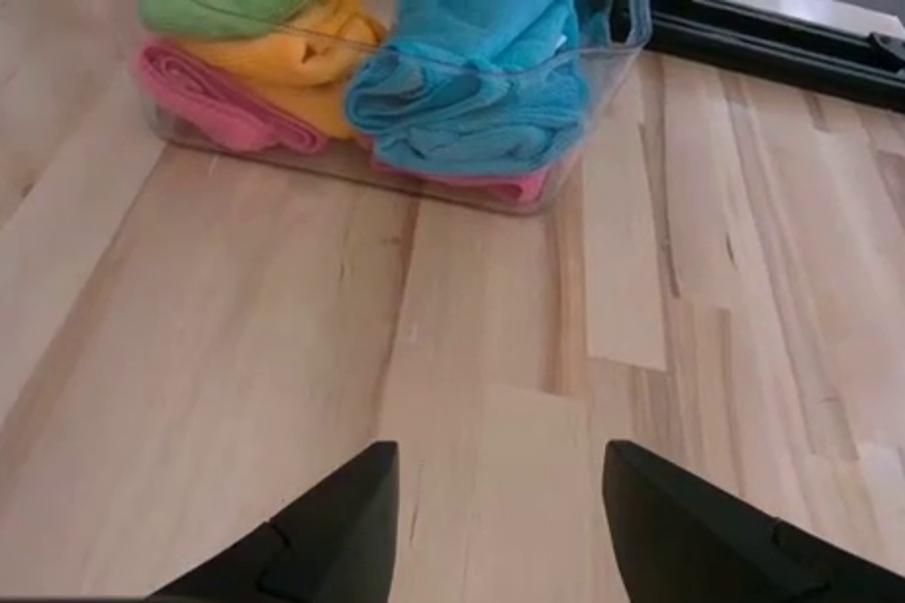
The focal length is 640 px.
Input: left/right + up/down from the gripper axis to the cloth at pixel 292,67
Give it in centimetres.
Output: 8.6 centimetres to the left and 7.9 centimetres up
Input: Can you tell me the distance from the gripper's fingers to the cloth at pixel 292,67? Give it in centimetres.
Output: ~26.2 centimetres
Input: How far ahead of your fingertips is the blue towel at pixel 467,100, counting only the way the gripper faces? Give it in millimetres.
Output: ~225 millimetres
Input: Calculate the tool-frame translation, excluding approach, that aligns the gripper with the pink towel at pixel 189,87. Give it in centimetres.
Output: 13.9 centimetres to the left and 7.0 centimetres up
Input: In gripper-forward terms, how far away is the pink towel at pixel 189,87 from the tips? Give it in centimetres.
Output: ~24.0 centimetres
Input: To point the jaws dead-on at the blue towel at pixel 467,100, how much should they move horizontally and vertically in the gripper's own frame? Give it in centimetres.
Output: 0.3 centimetres to the left and 6.3 centimetres up
